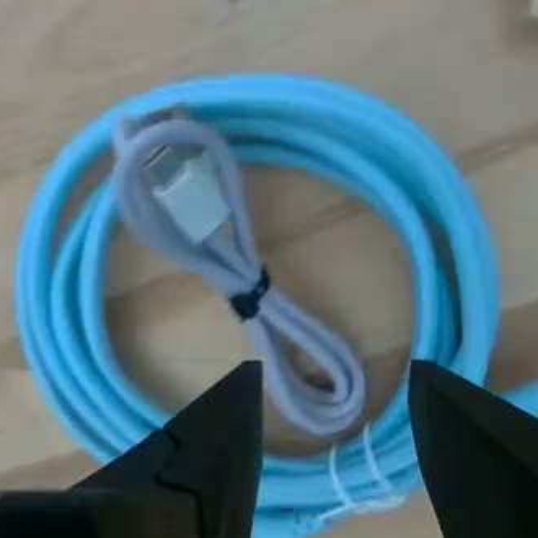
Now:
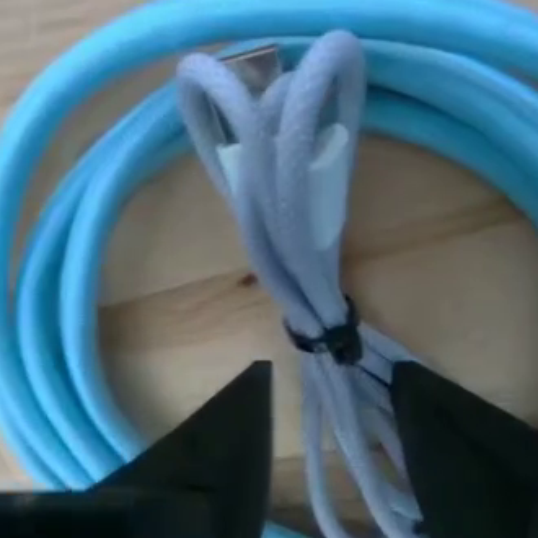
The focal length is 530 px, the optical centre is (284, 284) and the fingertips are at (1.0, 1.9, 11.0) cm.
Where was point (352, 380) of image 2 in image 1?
[264, 322]
